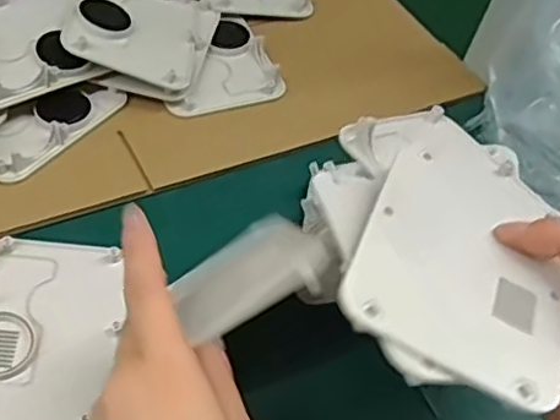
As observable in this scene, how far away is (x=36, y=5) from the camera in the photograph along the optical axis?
20.63 inches

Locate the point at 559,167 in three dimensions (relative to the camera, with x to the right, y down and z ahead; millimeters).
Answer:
(191, -29, 505)

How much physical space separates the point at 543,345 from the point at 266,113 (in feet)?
0.976

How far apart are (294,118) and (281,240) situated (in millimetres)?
183

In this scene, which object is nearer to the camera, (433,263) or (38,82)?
(433,263)

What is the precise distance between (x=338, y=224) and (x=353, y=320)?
5.8 centimetres

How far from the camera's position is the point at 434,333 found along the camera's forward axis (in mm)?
290

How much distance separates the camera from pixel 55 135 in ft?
1.572

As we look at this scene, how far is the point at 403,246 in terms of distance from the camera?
0.316m

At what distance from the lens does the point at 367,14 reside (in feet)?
2.113

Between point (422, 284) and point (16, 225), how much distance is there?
0.268m

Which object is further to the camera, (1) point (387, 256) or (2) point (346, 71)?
(2) point (346, 71)

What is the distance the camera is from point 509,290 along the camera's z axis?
1.054 ft

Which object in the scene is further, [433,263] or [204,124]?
[204,124]

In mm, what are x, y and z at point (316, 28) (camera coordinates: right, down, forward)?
(31, -155, 615)

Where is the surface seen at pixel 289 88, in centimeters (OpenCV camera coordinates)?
(0.7, -9.6, 56.3)

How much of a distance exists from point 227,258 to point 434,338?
151mm

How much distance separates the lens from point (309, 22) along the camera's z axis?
619 mm

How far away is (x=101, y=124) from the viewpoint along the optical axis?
51.0 cm

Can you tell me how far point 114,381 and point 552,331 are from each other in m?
0.188

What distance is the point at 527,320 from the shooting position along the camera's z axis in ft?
1.026

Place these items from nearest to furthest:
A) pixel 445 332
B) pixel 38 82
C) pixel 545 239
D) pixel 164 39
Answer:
pixel 445 332
pixel 545 239
pixel 38 82
pixel 164 39

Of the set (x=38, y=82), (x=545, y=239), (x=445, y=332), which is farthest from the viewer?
(x=38, y=82)
